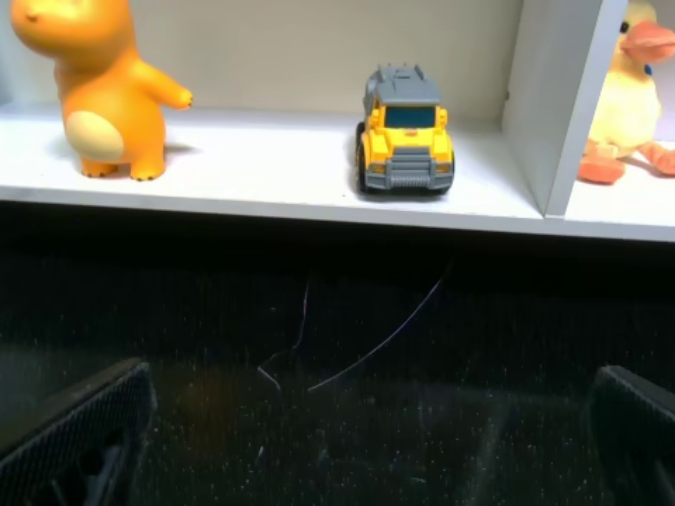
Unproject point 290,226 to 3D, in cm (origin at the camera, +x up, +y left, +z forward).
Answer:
(2.6, 4.8, 46.6)

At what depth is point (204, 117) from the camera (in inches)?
18.02

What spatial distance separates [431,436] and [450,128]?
0.923 feet

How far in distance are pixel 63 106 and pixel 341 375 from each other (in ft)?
0.858

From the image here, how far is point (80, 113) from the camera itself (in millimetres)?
301

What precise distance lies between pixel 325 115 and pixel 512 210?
0.233 m

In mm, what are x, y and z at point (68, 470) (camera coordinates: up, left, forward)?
(-35, 44, 74)

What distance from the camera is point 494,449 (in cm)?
25.5

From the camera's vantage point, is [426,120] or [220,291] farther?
[220,291]

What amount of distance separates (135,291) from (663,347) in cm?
40.5

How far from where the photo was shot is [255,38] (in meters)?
0.436

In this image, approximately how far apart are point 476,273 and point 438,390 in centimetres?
14.1

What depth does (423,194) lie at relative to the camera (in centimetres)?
30.9

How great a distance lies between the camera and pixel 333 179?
335mm

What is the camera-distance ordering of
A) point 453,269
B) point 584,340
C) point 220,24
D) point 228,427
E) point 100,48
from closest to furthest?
point 228,427
point 100,48
point 584,340
point 453,269
point 220,24

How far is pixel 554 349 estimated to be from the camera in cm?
32.0

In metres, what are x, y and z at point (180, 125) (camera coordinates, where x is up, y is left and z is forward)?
(0.122, 0.150, 0.437)

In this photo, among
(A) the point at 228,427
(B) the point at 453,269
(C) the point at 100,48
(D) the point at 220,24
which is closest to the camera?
(A) the point at 228,427

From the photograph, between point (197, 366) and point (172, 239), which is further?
point (172, 239)

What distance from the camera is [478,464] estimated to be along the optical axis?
24.7cm

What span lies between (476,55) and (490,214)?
205mm

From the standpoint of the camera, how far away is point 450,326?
0.341 m

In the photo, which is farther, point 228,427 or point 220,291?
point 220,291
